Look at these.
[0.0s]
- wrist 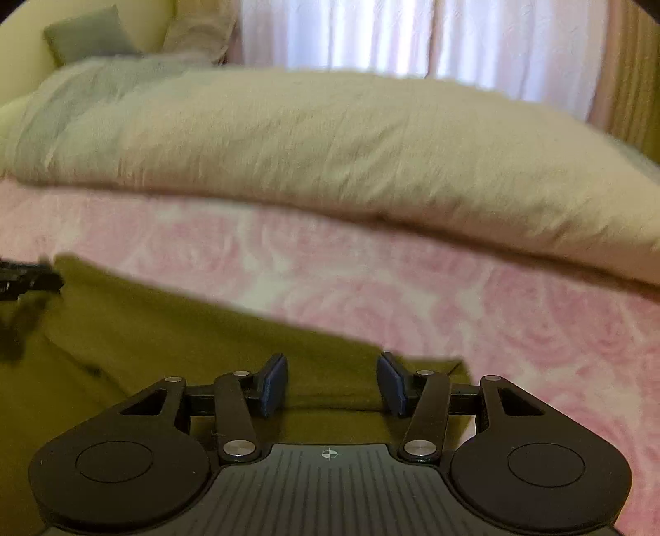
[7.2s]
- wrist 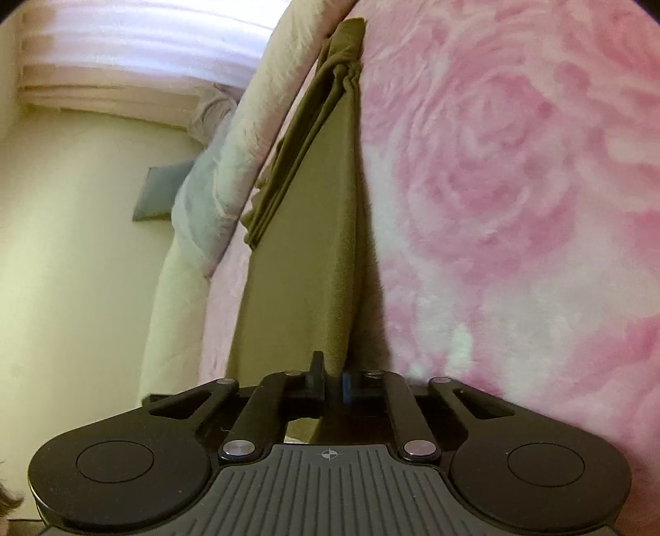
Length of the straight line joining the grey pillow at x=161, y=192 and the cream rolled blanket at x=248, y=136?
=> 46.0 inches.
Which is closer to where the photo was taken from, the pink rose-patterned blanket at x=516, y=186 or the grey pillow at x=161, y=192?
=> The pink rose-patterned blanket.
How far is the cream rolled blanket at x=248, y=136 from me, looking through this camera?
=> 26.4 inches.
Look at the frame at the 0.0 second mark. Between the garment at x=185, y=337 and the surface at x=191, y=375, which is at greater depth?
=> The garment at x=185, y=337.
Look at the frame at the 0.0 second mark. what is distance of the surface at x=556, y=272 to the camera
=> 10.7 inches.
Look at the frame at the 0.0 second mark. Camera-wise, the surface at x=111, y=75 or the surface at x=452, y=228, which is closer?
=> The surface at x=452, y=228.
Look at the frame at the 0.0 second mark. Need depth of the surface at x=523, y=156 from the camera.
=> 10.4 inches.
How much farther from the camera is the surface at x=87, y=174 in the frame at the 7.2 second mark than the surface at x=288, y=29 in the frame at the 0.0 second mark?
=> 13.4 inches.
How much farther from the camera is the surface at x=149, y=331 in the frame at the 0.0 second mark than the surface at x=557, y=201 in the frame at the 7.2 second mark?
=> 4.1 inches.
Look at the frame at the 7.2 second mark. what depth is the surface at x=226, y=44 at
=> 51.4 inches.
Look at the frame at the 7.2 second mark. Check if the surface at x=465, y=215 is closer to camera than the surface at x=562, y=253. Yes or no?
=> No.
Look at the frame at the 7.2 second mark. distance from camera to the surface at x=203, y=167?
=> 42.9 inches.
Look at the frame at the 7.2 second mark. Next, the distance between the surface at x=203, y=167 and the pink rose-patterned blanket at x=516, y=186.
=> 48.4 inches.
